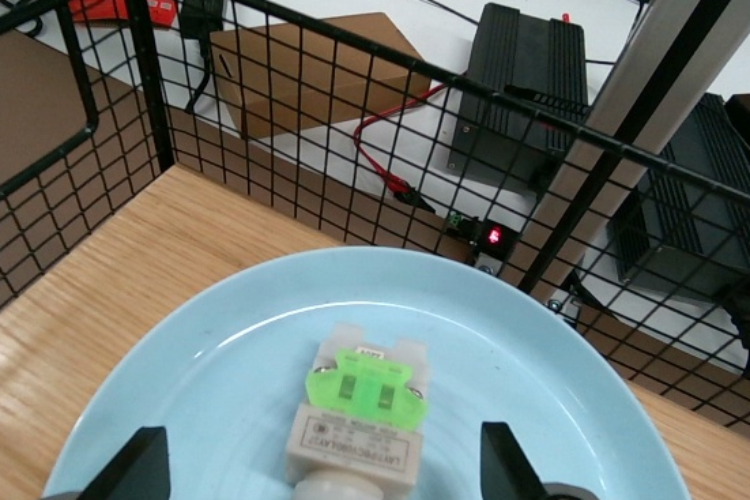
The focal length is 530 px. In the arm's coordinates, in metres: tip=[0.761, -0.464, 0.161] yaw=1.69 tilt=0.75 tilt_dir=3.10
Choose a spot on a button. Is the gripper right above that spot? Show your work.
Button: at (361, 420)
Where the gripper would land: (327, 435)
Error right in the picture: about 0.008 m
Error up in the picture: about -0.001 m
Picture right, in the arm's axes = (cos(yaw), sin(yaw)) = (cos(1.69), sin(1.69)) = (-0.119, 0.993)
Picture up, in the arm's axes = (-sin(yaw), cos(yaw)) = (-0.993, -0.119)
Move = error right * picture right + error up * picture up = 0.008 * (-0.119, 0.993) + (-0.001) * (-0.993, -0.119) = (0.000, 0.008) m
New position = tip + move = (0.761, -0.464) + (0.000, 0.008) = (0.761, -0.456) m
Length of the move = sqrt(0.000^2 + 0.008^2) = 0.008 m
Lined up (within 0.02 m)? 0.008 < 0.02, so yes
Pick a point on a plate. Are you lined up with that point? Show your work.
Plate: at (192, 373)
Where the gripper would land: (327, 435)
Error right in the picture: about -0.046 m
Error up in the picture: about 0.022 m
Picture right, in the arm's axes = (cos(yaw), sin(yaw)) = (cos(1.69), sin(1.69)) = (-0.119, 0.993)
Picture up, in the arm's axes = (-sin(yaw), cos(yaw)) = (-0.993, -0.119)
Move = error right * picture right + error up * picture up = -0.046 * (-0.119, 0.993) + 0.022 * (-0.993, -0.119) = (-0.016, -0.048) m
New position = tip + move = (0.761, -0.464) + (-0.016, -0.048) = (0.745, -0.512) m
Length of the move = sqrt((-0.016)^2 + (-0.048)^2) = 0.051 m
Lined up (within 0.02 m)? 0.051 >= 0.02, so no
